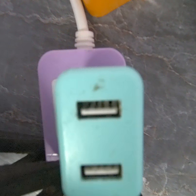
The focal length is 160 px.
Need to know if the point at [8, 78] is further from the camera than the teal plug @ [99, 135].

yes

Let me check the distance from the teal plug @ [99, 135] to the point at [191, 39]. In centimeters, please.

10.5 cm

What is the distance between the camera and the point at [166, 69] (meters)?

0.117 m

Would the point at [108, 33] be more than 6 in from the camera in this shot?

no

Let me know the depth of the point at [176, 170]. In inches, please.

4.9 in

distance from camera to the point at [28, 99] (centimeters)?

12.6 cm

